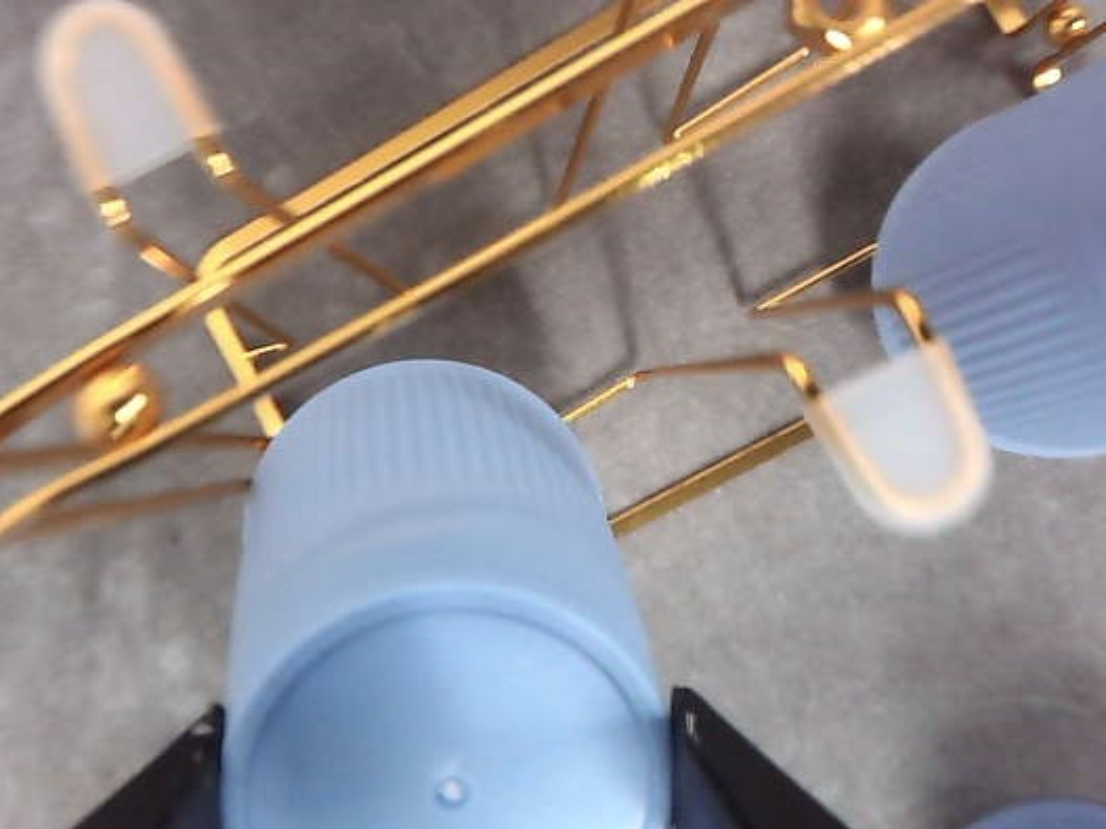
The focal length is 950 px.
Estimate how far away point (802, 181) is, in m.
0.267
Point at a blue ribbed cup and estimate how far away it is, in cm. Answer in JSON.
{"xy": [445, 750], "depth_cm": 11.9}
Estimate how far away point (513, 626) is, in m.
0.117
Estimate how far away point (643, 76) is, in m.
0.268
